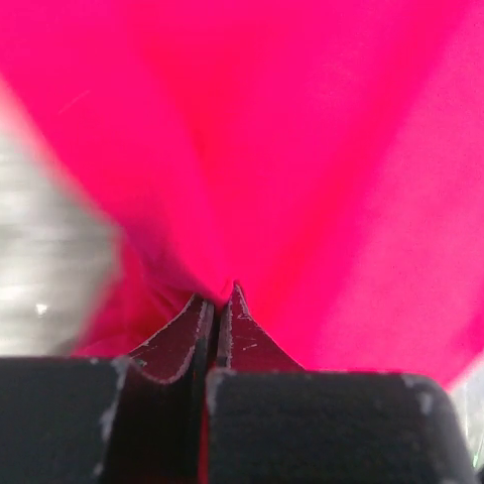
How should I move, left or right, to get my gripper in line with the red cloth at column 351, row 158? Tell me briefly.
Right, that's it.

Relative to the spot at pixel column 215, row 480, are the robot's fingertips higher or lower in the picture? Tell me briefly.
In the picture, the robot's fingertips appear higher than the spot at pixel column 215, row 480.

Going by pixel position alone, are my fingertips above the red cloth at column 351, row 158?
No.

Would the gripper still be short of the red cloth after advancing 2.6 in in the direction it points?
Yes

